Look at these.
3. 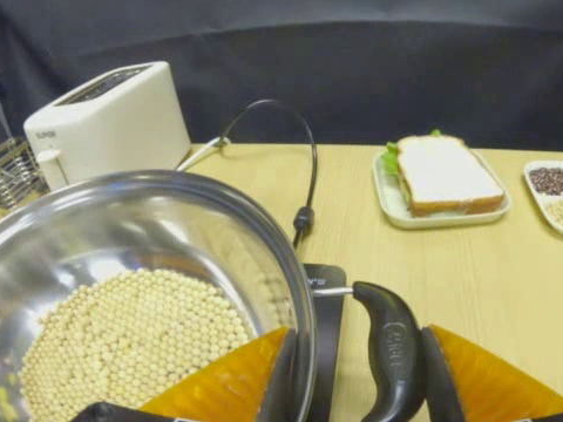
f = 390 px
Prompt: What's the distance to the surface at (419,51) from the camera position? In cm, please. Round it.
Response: 54

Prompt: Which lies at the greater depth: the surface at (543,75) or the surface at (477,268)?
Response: surface at (543,75)

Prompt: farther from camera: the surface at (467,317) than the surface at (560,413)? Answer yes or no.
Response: Yes.

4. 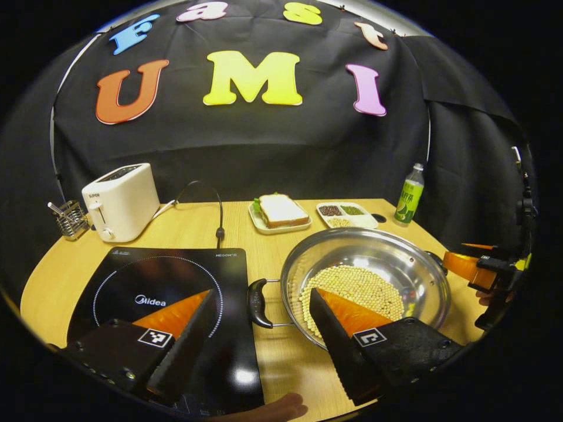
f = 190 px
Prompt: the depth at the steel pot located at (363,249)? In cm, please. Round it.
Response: 31

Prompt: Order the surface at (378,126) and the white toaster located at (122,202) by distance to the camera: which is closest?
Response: white toaster located at (122,202)

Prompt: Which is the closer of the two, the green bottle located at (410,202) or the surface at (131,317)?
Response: surface at (131,317)

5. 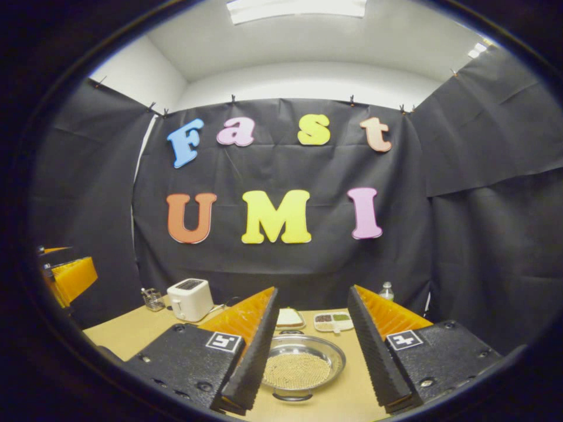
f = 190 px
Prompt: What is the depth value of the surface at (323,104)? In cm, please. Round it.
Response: 108

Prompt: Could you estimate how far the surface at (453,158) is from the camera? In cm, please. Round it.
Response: 62

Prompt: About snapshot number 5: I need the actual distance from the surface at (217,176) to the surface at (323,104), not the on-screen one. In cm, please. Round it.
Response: 88

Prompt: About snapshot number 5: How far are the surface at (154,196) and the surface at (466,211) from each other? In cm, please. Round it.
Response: 168

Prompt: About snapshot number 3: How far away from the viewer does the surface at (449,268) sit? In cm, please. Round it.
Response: 33

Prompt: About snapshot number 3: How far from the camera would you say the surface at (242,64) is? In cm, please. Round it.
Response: 62

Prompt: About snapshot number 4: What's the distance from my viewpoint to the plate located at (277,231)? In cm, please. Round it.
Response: 42

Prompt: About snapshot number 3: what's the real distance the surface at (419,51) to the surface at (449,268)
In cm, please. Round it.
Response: 43

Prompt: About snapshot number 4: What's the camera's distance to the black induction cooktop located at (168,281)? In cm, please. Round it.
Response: 21

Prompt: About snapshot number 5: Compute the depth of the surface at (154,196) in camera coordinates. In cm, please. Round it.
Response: 95

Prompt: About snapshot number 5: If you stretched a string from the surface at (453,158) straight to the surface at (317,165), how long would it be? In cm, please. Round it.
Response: 77

